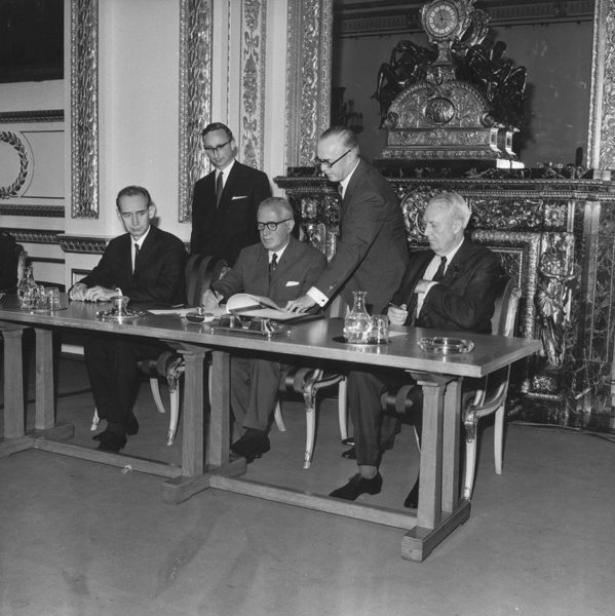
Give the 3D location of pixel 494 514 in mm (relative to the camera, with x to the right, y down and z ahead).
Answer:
(729, 807, 3406)

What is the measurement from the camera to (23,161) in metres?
6.91

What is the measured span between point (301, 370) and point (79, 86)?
3.13 m

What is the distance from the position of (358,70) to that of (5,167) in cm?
329

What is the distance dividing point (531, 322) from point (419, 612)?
2.68 meters

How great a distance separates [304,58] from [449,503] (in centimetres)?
326

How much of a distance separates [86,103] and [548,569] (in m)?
4.48

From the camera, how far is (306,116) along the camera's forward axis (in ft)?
18.1

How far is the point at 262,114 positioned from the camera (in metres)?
5.54

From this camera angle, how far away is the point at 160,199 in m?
5.82

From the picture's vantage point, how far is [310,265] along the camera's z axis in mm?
4098

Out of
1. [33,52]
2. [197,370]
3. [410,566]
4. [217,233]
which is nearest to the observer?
[410,566]

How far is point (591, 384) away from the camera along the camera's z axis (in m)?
4.88

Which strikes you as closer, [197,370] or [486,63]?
[197,370]

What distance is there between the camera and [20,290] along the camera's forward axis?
12.8ft

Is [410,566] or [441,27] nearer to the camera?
[410,566]

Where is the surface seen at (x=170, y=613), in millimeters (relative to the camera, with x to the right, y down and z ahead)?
(-390, 872, 2494)

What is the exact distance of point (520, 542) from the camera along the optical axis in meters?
3.12

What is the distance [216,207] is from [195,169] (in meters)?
0.79

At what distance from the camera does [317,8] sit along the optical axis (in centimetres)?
542

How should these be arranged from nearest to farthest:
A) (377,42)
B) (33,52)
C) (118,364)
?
(118,364) → (33,52) → (377,42)

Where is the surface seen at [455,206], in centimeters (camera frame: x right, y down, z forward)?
(61, -41, 358)
